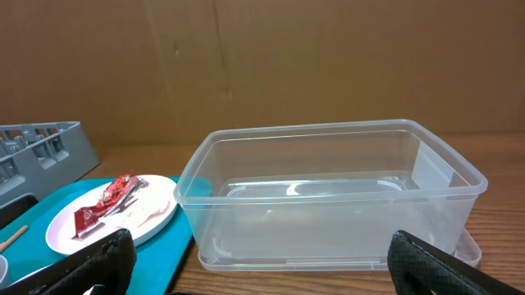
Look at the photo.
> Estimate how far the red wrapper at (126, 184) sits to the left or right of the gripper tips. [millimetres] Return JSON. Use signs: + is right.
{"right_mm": -227}
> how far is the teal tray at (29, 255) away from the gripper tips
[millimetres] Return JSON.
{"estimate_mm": 432}
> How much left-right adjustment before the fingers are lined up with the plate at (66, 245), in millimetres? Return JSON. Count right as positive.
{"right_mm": -263}
